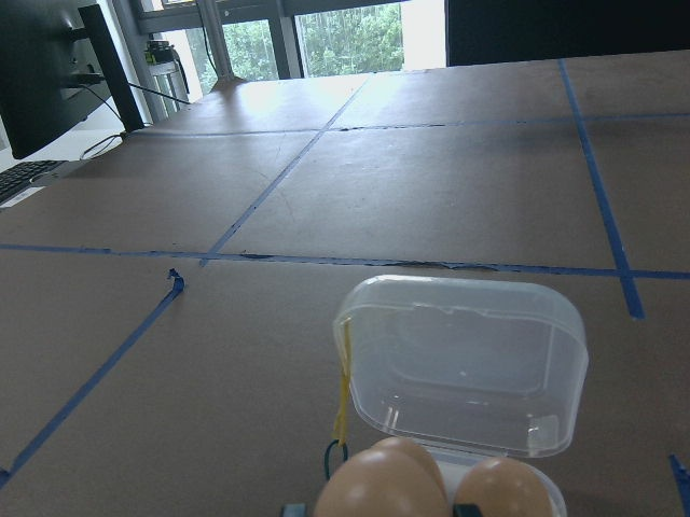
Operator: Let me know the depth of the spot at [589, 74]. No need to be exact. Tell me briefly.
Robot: I'd say 94 cm.
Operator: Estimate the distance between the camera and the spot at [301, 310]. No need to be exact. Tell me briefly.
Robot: It's roughly 44 cm from the lens.
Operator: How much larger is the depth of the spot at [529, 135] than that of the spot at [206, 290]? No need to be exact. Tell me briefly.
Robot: Just about 24 cm.
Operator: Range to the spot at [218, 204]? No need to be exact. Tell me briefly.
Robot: The depth is 66 cm.
